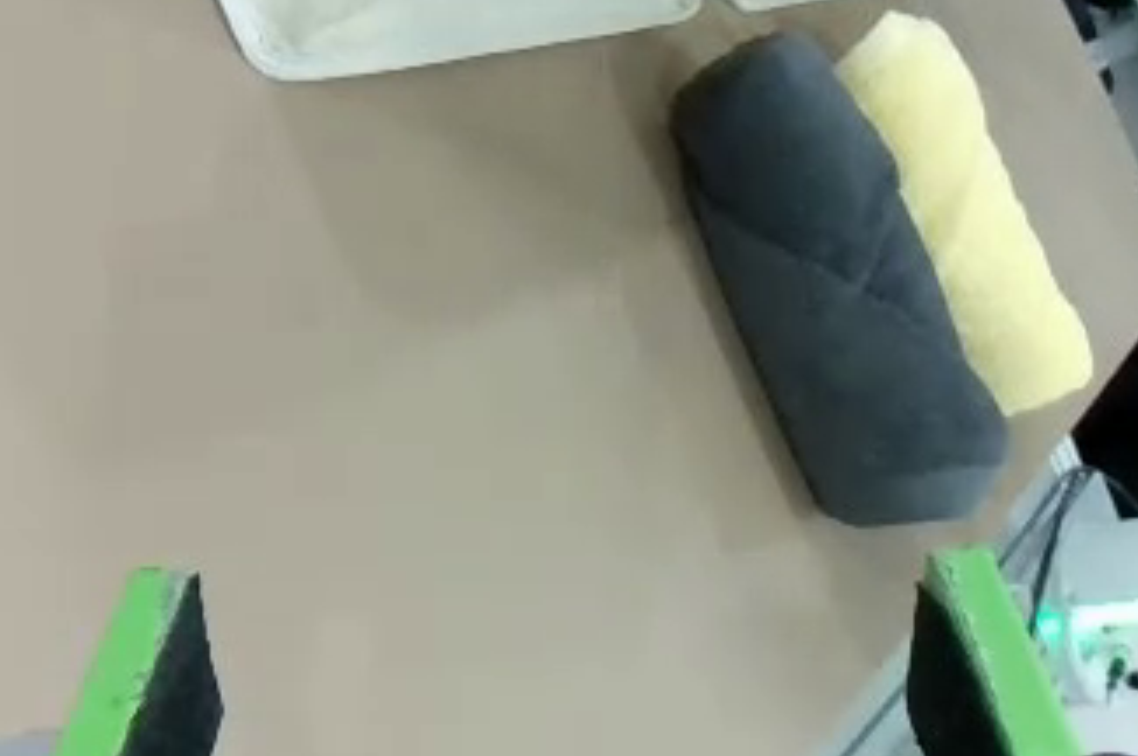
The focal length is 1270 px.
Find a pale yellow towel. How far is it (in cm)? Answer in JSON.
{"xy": [908, 78], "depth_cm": 64.1}
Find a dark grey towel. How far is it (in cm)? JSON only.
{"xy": [814, 246], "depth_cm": 51.8}
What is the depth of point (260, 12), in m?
0.423
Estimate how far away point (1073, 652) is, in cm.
95.2
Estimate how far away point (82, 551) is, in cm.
32.3
